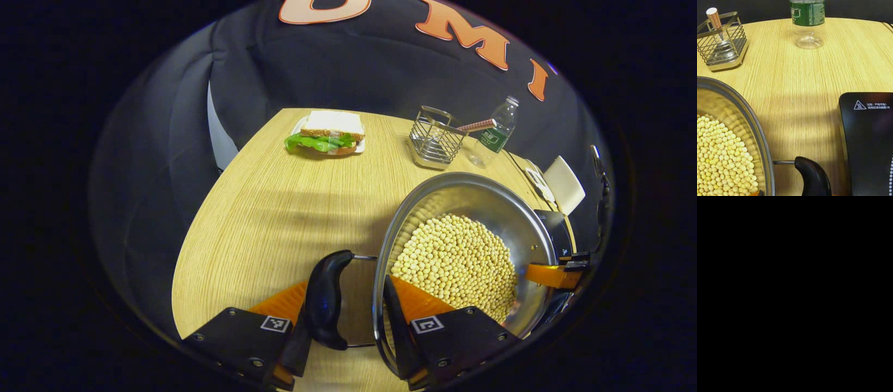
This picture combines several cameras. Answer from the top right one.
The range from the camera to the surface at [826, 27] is 14.7 inches.
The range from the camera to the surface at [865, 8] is 15.3 inches.
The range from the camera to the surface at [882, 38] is 13.2 inches.
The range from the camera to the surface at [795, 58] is 11.7 inches.
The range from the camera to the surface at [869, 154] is 5.3 inches.
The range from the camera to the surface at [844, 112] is 6.6 inches.
